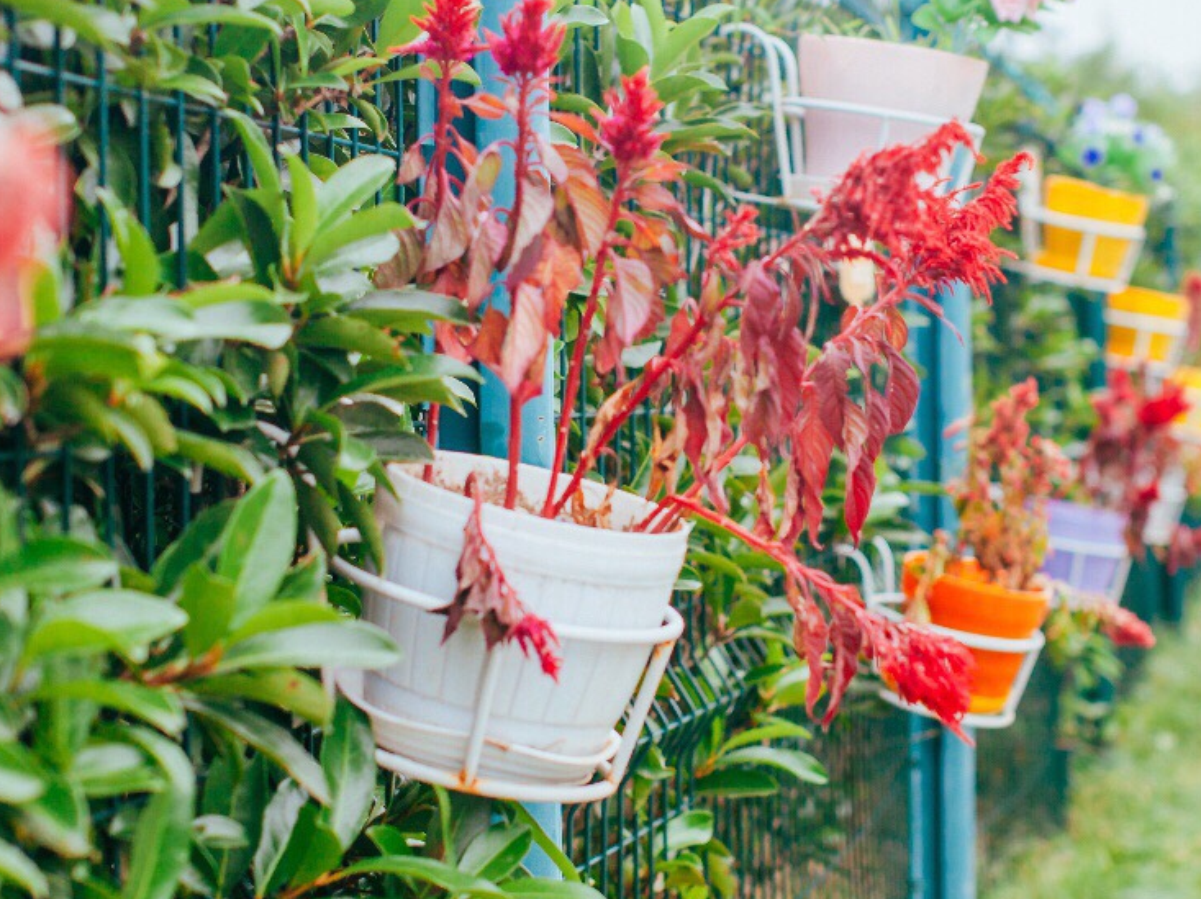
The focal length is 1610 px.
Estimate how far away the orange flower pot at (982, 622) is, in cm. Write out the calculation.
Endpoints: (976, 559), (976, 713)
True span ≈ 29.3 cm
Apparent span = 713 − 559 = 154 px
Distance = focal length × true span ÷ apparent span = 1610 × 29.3 ÷ 154 = 306.3 cm
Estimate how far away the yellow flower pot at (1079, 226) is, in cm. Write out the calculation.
Endpoints: (1023, 210), (1142, 242)
True span ≈ 32.5 cm
Apparent span = √((1142 − 1023)² + (242 − 210)²) = 123 px
Distance = focal length × true span ÷ apparent span = 1610 × 32.5 ÷ 123 = 425.4 cm
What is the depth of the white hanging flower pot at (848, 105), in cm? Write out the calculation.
Endpoints: (767, 74), (987, 74)
True span ≈ 33.9 cm
Apparent span = 987 − 767 = 220 px
Distance = focal length × true span ÷ apparent span = 1610 × 33.9 ÷ 220 = 248.1 cm
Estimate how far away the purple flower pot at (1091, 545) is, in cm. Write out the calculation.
Endpoints: (1087, 504), (1087, 594)
True span ≈ 22.4 cm
Apparent span = 594 − 504 = 90 px
Distance = focal length × true span ÷ apparent span = 1610 × 22.4 ÷ 90 = 400.7 cm
